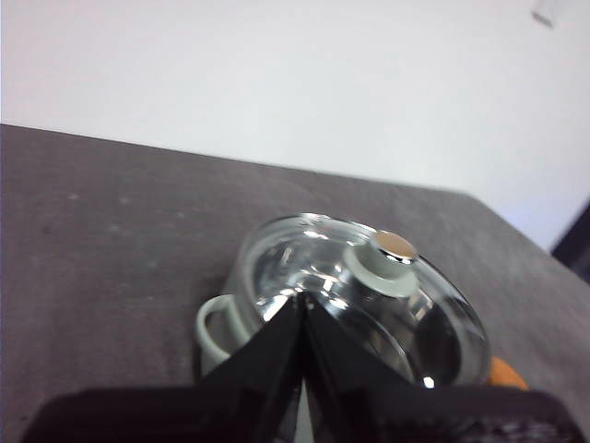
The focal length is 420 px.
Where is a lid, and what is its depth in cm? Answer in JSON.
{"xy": [367, 274], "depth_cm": 34.7}
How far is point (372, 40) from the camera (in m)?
0.82
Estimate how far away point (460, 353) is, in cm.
39.0
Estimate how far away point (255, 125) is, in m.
0.85
